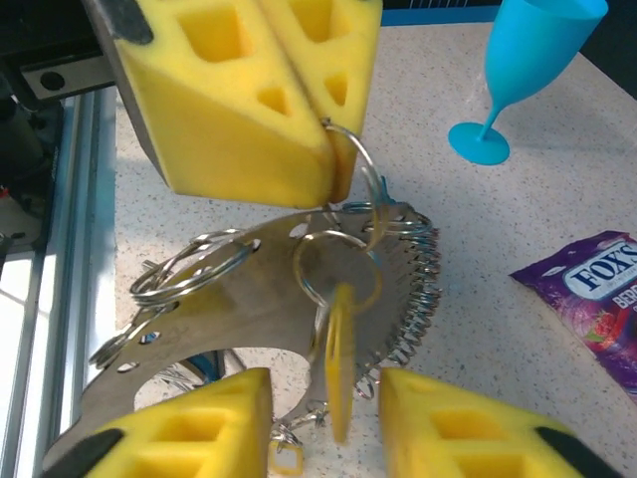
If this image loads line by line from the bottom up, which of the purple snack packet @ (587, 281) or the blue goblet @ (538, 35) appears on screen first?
The purple snack packet
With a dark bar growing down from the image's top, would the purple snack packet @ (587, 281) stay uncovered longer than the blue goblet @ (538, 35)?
Yes
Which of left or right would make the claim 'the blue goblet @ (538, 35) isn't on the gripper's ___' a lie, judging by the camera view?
Right
